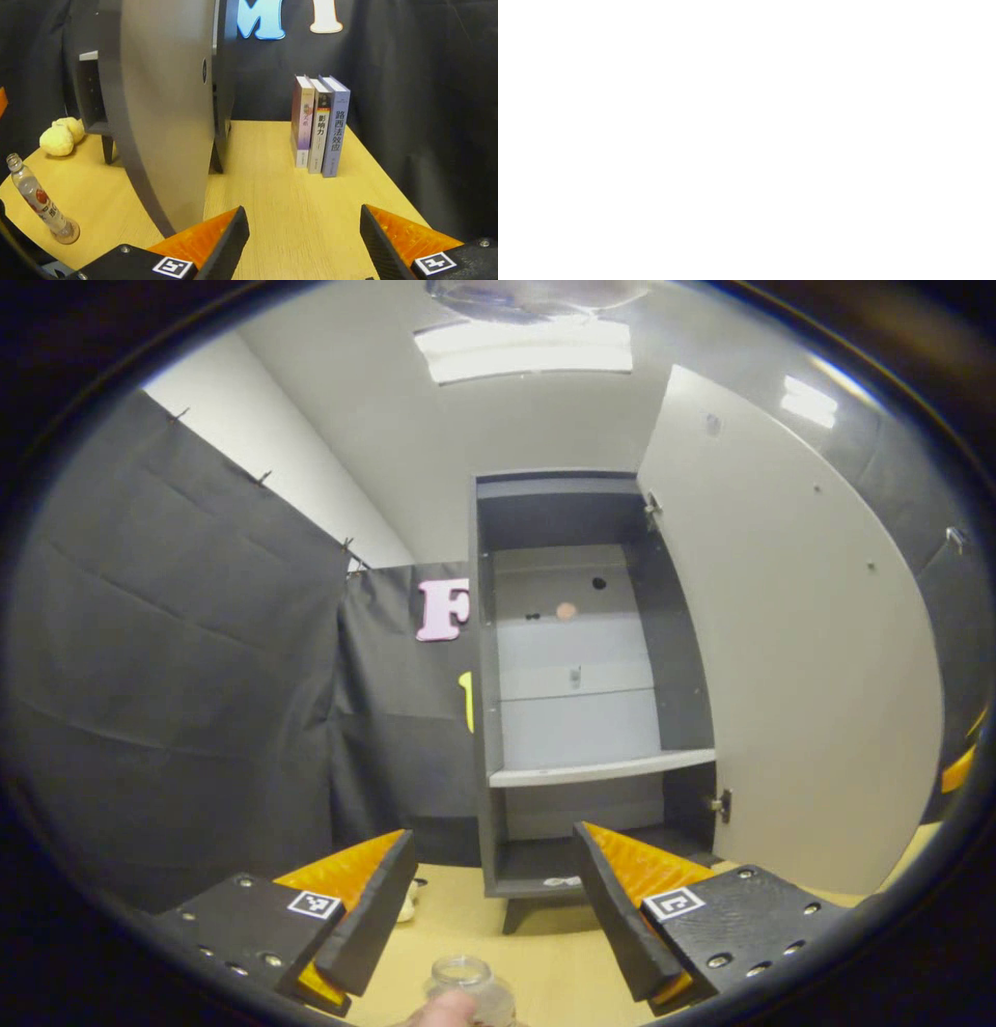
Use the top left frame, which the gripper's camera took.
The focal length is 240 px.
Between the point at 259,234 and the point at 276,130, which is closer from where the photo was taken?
the point at 259,234

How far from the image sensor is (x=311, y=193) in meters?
0.52

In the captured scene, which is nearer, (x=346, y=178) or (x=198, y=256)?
(x=198, y=256)

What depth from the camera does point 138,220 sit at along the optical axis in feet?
1.37

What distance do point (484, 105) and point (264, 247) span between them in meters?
0.76

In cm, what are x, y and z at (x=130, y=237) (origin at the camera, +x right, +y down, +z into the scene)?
(-24.5, 22.4, 37.6)

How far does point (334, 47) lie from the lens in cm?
98.3

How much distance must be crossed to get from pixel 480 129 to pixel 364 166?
429mm

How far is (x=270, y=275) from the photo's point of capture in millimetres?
335

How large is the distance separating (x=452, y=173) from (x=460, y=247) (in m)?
0.81

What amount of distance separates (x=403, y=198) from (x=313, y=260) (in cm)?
29.1

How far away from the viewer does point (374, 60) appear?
90.1cm

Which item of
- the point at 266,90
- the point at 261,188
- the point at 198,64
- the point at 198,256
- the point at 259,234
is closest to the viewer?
the point at 198,256

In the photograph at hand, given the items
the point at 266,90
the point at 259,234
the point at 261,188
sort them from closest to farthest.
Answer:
the point at 259,234, the point at 261,188, the point at 266,90

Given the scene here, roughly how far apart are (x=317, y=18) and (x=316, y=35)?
102 millimetres

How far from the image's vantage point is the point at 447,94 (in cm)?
56.0

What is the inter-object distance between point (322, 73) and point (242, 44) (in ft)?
1.37

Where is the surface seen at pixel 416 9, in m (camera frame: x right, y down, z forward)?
(0.662, -0.601, 0.606)

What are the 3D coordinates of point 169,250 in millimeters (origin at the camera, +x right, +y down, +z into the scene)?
(-44, 65, 101)

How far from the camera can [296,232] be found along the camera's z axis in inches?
16.58

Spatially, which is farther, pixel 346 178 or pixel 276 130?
pixel 276 130

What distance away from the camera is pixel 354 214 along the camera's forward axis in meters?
0.44

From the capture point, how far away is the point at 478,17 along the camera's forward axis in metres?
0.33
